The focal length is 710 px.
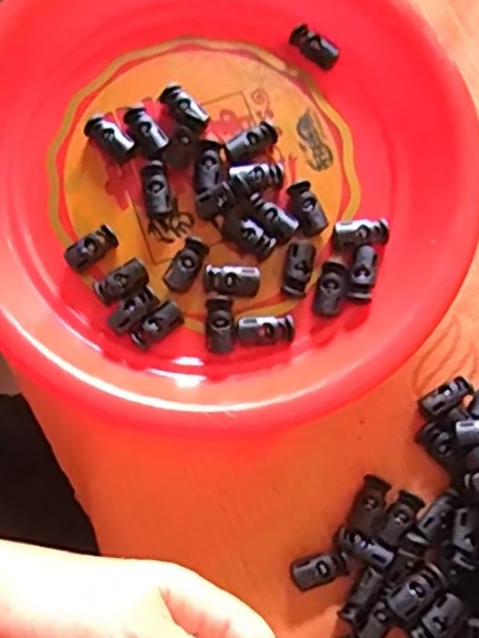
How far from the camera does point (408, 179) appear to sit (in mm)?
366

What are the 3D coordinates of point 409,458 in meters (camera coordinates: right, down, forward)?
(0.084, 0.070, 0.358)

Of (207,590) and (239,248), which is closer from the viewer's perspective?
(207,590)

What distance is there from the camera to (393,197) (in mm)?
367

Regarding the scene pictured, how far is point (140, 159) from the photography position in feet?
1.19

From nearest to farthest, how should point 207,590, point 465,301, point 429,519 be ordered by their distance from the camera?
point 207,590, point 429,519, point 465,301

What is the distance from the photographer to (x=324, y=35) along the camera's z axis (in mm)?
381

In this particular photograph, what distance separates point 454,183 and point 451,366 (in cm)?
9.1

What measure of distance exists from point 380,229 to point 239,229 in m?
0.07

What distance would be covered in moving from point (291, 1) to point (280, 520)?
10.37 inches

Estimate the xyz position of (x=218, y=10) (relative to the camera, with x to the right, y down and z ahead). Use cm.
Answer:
(-1.2, -16.3, 38.4)

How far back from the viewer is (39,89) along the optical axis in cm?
36.8

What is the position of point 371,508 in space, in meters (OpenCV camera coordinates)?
(0.062, 0.090, 0.340)

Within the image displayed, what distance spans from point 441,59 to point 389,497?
8.47 inches

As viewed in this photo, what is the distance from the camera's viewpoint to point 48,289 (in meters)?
0.35

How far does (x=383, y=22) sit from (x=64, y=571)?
11.82 inches

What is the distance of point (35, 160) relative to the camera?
0.36 m

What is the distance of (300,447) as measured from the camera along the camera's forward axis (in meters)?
0.34

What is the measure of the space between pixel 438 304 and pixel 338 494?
0.333 ft

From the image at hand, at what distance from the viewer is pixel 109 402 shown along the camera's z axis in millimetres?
325

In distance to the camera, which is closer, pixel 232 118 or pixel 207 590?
pixel 207 590

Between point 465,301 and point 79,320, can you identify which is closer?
point 79,320

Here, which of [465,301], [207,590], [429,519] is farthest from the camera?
[465,301]
